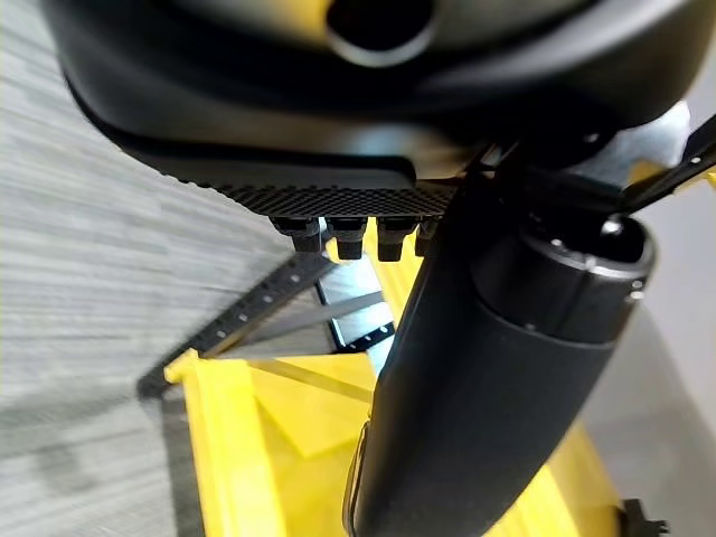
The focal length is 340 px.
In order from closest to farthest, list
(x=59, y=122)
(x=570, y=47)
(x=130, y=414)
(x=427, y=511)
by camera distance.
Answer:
(x=570, y=47) → (x=427, y=511) → (x=130, y=414) → (x=59, y=122)

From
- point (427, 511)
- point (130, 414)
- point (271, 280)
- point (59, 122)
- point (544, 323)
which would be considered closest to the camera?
point (544, 323)

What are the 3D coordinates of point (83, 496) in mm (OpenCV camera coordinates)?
(-444, 328, 516)

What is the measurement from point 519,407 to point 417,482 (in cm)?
3.4

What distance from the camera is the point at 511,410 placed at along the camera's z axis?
0.233 feet

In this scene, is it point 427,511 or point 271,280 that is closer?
point 427,511

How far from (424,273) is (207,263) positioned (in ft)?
3.091

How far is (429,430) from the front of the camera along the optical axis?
7.8 centimetres

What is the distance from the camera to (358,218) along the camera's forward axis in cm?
12.7

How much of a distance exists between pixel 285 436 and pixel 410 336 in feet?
1.937

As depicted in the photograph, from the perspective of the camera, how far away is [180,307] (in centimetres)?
78.3

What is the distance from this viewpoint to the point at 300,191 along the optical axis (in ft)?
0.252

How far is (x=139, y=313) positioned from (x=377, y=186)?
2.650ft

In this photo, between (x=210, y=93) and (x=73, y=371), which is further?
(x=73, y=371)

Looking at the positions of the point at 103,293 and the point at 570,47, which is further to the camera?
the point at 103,293

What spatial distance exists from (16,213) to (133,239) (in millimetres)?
198

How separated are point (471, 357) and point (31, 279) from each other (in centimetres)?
81.4

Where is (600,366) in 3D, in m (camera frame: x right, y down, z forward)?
(0.046, 0.017, 0.067)

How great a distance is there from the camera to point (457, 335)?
0.070m

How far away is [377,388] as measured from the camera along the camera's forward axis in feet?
0.303

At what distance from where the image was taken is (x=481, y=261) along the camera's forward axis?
0.212ft

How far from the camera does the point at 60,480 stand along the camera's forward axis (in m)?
0.504

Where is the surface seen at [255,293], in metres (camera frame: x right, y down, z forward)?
(-0.172, 0.015, 0.505)
